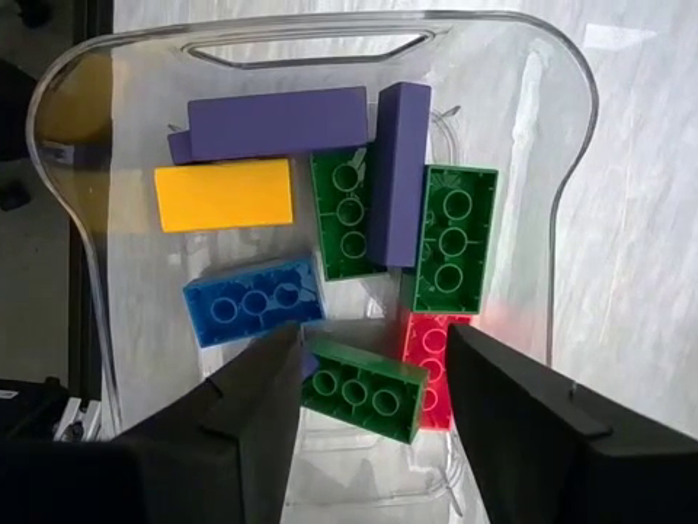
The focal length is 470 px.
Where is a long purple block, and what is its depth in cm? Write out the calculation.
Location: (404, 102)
Edge pixels: (391, 265), (405, 83)
Apparent span = √((405 − 391)² + (265 − 83)²) = 183 px
Physical span ≈ 7.6 cm
Depth = focal length × physical span ÷ apparent span = 470 × 7.6 ÷ 183 = 19.5 cm
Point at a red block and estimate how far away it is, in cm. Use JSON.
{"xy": [423, 339], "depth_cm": 23.1}
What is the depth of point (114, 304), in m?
0.263
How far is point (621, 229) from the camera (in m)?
0.258
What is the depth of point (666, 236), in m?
0.259
